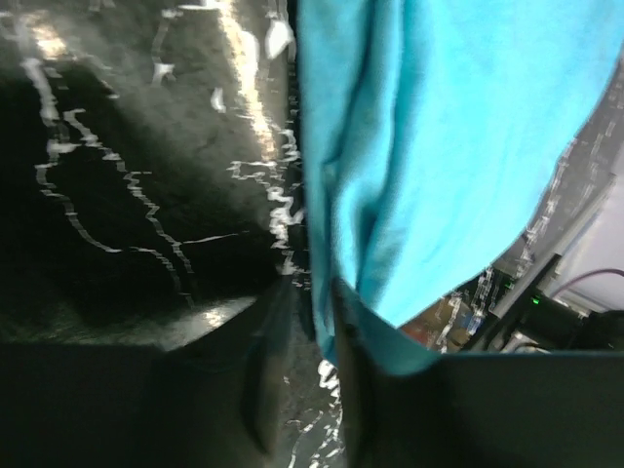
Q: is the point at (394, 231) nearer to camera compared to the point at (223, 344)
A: No
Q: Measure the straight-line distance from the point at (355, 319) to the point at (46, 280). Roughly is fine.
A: Around 81 mm.
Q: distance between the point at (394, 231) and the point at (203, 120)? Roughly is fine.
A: It's about 74 mm.
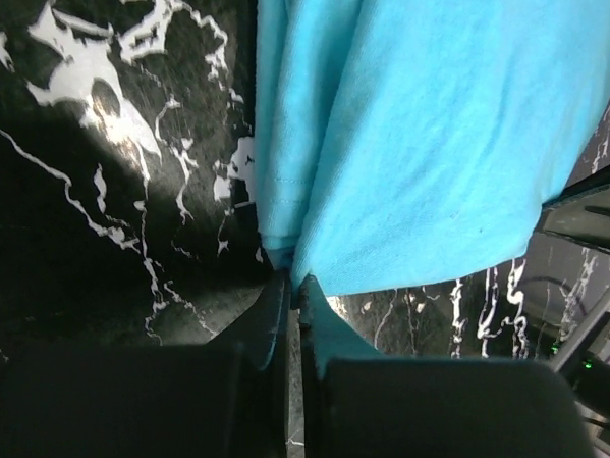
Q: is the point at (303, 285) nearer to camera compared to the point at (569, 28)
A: Yes
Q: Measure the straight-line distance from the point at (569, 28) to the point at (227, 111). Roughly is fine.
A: Around 167 mm.
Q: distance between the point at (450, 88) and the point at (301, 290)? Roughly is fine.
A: It's about 87 mm.
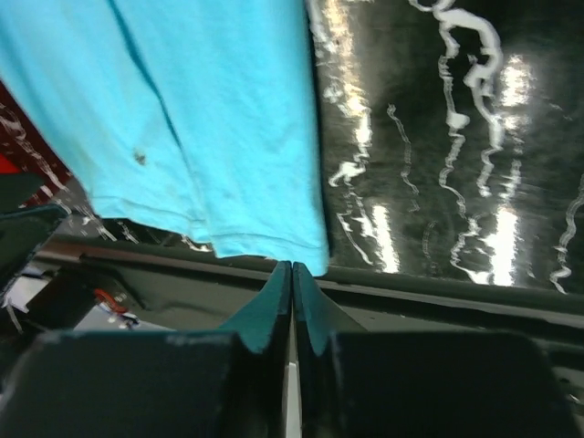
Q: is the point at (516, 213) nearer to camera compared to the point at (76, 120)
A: Yes
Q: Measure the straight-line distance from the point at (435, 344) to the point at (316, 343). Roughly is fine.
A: Around 40 mm.
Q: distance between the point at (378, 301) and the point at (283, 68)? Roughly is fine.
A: It's about 172 mm.
